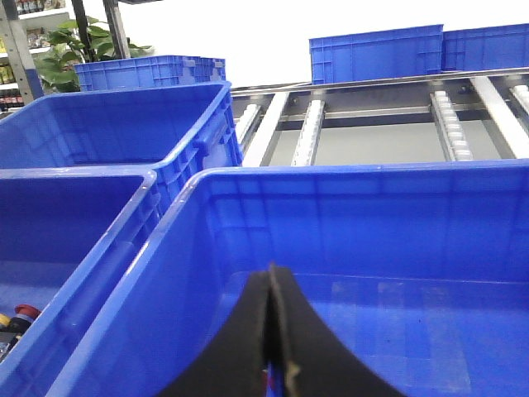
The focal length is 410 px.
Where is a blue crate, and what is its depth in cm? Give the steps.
Position in the image: (399, 53)
Opposite edges: (311, 62), (440, 48)
Size in the image = √((440 − 311)² + (62 − 48)²) = 130 px
True size ≈ 41.3 cm
Depth = focal length × true size ÷ size in the image = 410 × 41.3 ÷ 130 = 130.3 cm
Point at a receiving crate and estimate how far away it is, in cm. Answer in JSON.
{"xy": [76, 225], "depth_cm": 57.4}
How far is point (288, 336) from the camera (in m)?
0.08
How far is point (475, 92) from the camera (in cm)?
96.9
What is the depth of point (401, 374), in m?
0.41
